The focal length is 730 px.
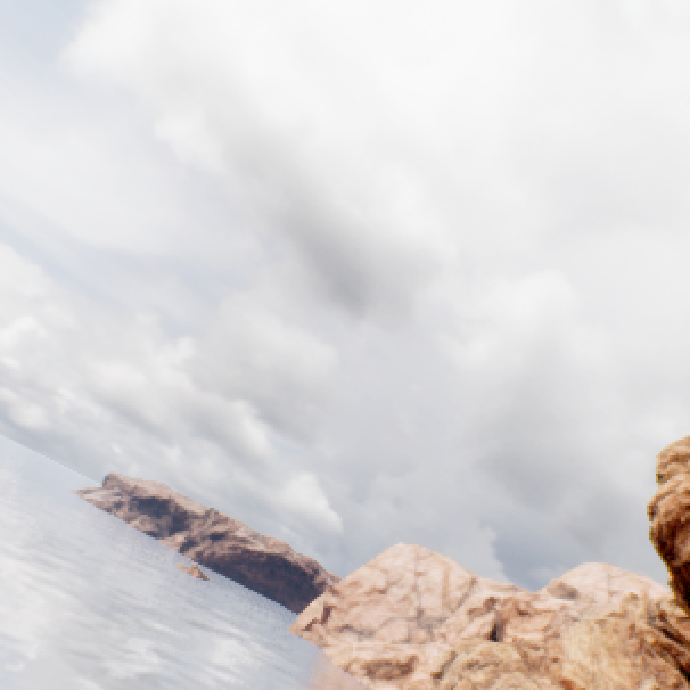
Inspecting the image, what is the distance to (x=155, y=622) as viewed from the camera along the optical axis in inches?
2907

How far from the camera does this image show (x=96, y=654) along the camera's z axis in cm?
4992

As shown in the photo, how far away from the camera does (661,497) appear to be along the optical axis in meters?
43.6

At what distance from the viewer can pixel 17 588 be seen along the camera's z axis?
58186 millimetres

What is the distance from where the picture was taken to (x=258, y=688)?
6579 centimetres

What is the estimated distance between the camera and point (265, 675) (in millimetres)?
74545

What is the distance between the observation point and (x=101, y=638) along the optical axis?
5529cm

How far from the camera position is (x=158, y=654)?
59.4 metres
